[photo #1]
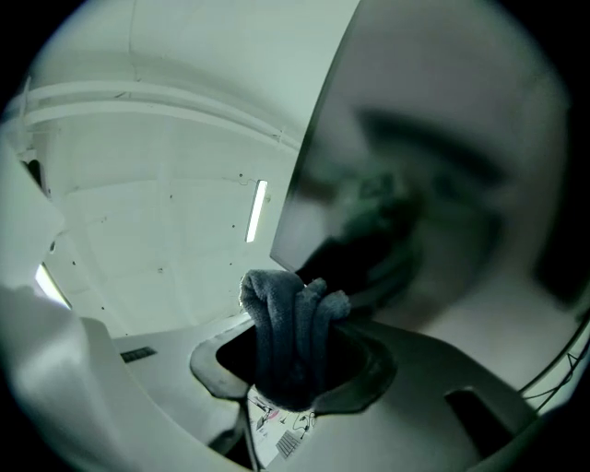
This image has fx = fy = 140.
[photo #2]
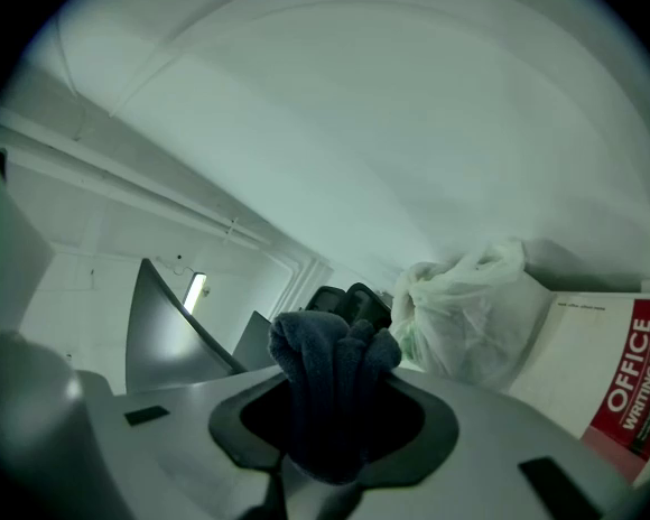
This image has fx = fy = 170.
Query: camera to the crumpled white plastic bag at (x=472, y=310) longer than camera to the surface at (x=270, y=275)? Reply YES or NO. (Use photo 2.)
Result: NO.
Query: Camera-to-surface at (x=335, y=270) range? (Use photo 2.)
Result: 3.30 m.
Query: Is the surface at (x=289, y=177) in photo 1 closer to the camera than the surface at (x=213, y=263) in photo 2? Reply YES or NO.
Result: NO.
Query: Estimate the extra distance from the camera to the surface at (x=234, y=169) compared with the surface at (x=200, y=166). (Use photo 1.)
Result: 0.50 m.
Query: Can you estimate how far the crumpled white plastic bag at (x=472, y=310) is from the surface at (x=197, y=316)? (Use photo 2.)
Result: 4.02 m.
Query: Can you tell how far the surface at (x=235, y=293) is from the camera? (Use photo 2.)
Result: 3.47 m.
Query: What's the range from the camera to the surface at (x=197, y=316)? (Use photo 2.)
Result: 2.89 m.
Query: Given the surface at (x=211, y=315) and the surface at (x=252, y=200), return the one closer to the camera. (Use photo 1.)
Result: The surface at (x=252, y=200).
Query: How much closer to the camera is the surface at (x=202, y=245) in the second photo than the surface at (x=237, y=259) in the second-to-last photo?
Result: 0.99 m.
